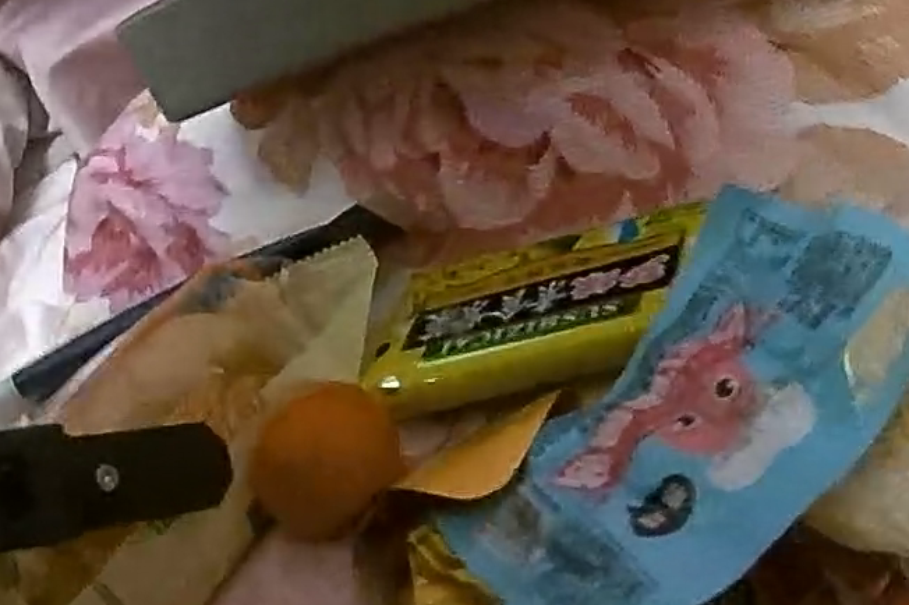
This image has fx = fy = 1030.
Query: Measuring x from the photo's centre, increasing to the right, is the blue pouch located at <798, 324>'s horizontal error positive or negative?
[A] negative [B] positive
Result: B
Query: If I poke the left side of the blue pouch, as seen in the image, does it move closer to the small orange fruit located at <325, 455>?
[A] no [B] yes
Result: A
